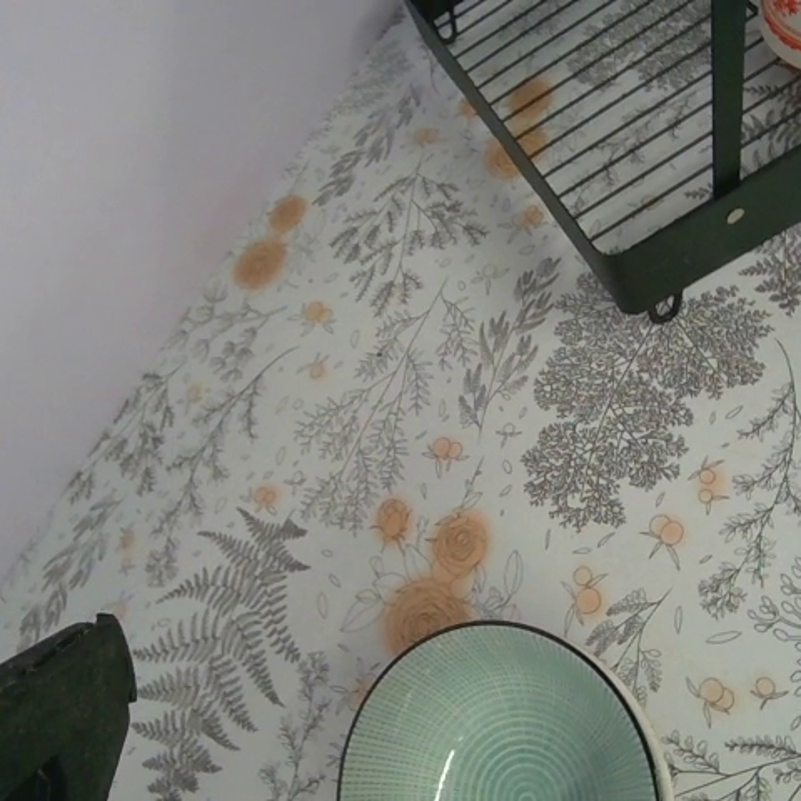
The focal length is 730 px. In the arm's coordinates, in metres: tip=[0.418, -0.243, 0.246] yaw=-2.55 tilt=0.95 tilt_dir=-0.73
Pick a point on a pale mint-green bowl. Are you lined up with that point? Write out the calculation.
Pale mint-green bowl: pixel (498, 721)
Where the gripper would land if lowered vertically: (635, 717)
Gap right in the image ≈ -0.057 m
Gap up in the image ≈ 0.002 m
Image right, in the arm's axes = (cos(yaw), sin(yaw)) = (cos(-2.55), sin(-2.55)) = (-0.830, -0.558)
Image up, in the arm's axes = (-sin(yaw), cos(yaw)) = (0.558, -0.830)
Move = gap right · image right + gap up · image up = -0.057 · (-0.830, -0.558) + 0.002 · (0.558, -0.830) = (0.048, 0.030) m
Goal = tip + move = (0.418, -0.243) + (0.048, 0.030) = (0.466, -0.213) m
Distance to move = √(0.048² + 0.030²) = 0.057 m
Lined up (within 0.02 m)? 0.057 ≥ 0.02, so no
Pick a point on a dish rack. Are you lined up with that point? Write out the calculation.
Dish rack: pixel (680, 146)
Where the gripper would land if lowered vertically: (635, 717)
Gap right in the image ≈ 0.050 m
Gap up in the image ≈ 0.292 m
Image right, in the arm's axes = (cos(yaw), sin(yaw)) = (cos(-2.55), sin(-2.55)) = (-0.830, -0.558)
Image up, in the arm's axes = (-sin(yaw), cos(yaw)) = (0.558, -0.830)
Move = gap right · image right + gap up · image up = 0.050 · (-0.830, -0.558) + 0.292 · (0.558, -0.830) = (0.121, -0.270) m
Goal = tip + move = (0.418, -0.243) + (0.121, -0.270) = (0.539, -0.513) m
Distance to move = √(0.121² + (-0.270)²) = 0.296 m
Lined up (within 0.02 m)? 0.296 ≥ 0.02, so no
